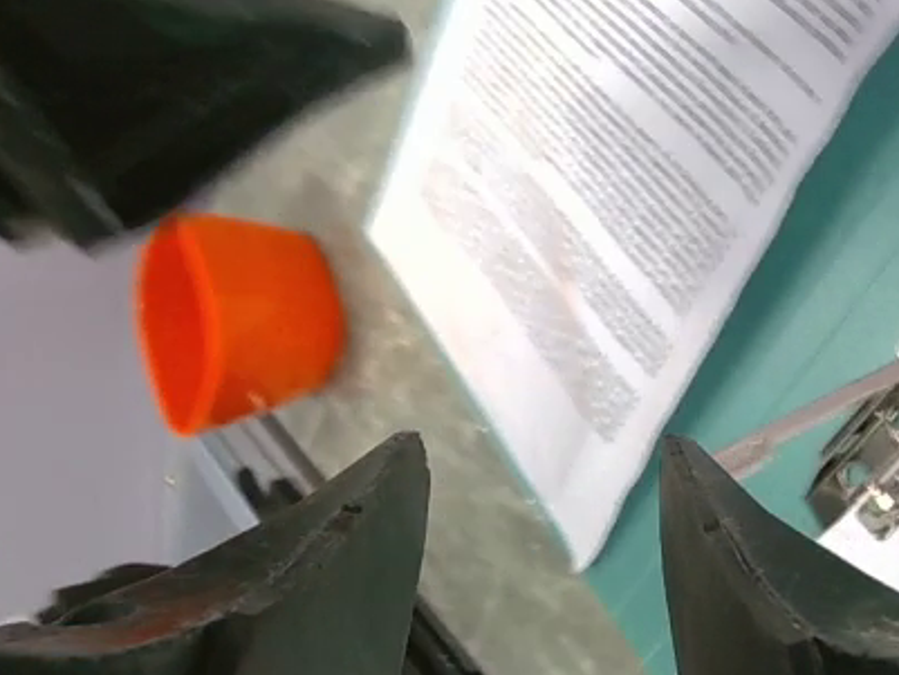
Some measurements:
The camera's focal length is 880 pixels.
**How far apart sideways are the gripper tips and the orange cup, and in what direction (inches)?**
left by 6.3

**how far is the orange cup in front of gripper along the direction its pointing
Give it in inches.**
8.3

